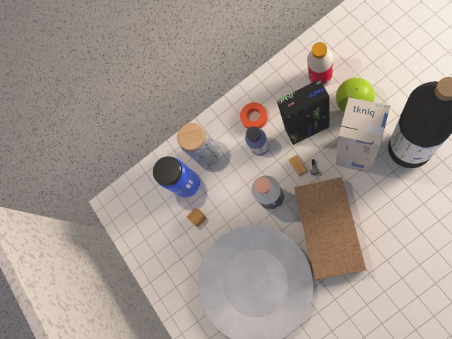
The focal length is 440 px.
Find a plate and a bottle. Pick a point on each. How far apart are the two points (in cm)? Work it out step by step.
Plate: at (255, 283), depth ≈ 92.0 cm
Bottle: at (257, 140), depth ≈ 90.8 cm
Difference across the image ≈ 29.8 cm
Depth difference = 92.0 - 90.8 = 1.2 cm
Distance = √(difference across the image² + depth difference²) = √(29.8² + 1.2²) = 29.8 cm
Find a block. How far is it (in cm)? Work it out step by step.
Location: (297, 165)
Edge pixels: (292, 157), (302, 173)
Apparent size = √((302 - 292)² + (173 - 157)²) = 19 px
Physical size ≈ 4.2 cm
Distance = focal length × physical size / apparent size = 440 × 4.2 / 19 = 97.3 cm
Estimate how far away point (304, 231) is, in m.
0.892
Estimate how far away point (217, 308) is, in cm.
91.7
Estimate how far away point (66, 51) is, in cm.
193.8
